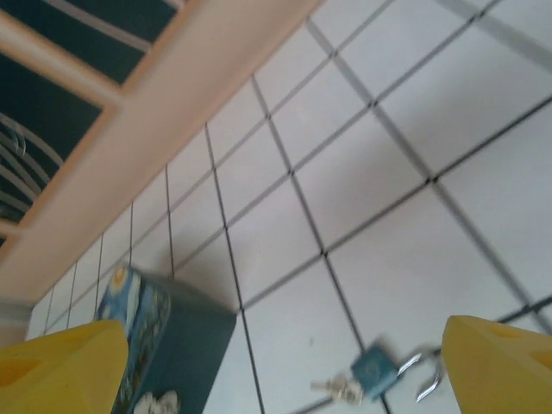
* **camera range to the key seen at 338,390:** 0.232 m.
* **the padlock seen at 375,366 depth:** 0.218 m.
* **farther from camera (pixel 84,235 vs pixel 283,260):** Pixel 84,235.
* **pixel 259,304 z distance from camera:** 0.309 m.
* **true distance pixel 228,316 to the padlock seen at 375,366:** 0.146 m.
